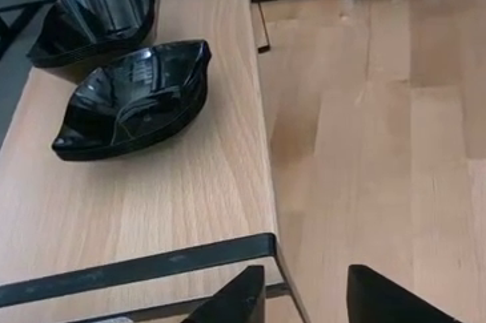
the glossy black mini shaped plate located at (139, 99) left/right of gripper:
left
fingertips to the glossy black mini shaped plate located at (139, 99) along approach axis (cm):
17
